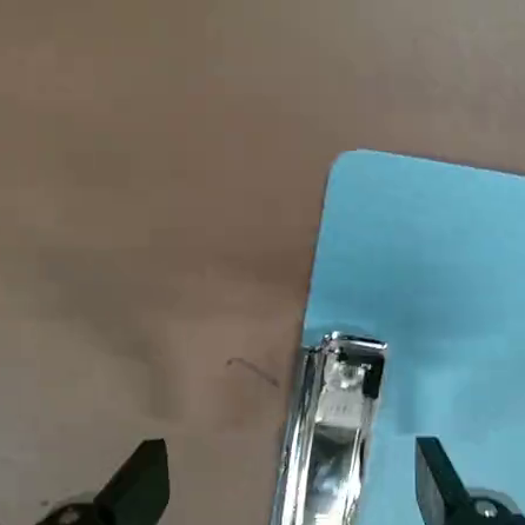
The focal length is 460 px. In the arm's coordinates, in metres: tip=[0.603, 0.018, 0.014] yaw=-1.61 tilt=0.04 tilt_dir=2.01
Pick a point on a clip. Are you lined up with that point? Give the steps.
Clip: pixel (337, 443)
Where the gripper would land: (296, 437)
Offset right in the picture ~ 0.014 m
Offset up in the picture ~ -0.001 m
Picture right, in the arm's axes = (cos(yaw), sin(yaw)) = (cos(-1.61), sin(-1.61)) = (-0.039, -0.999)
Picture up, in the arm's axes = (-sin(yaw), cos(yaw)) = (0.999, -0.039)
Move = offset right * picture right + offset up * picture up = 0.014 * (-0.039, -0.999) + (-0.001) * (0.999, -0.039) = (-0.002, -0.014) m
Target = tip + move = (0.603, 0.018) + (-0.002, -0.014) = (0.601, 0.004) m
Length of the move = sqrt((-0.002)**2 + (-0.014)**2) = 0.014 m
Lined up (within 0.02 m)? 0.014 < 0.02, so yes
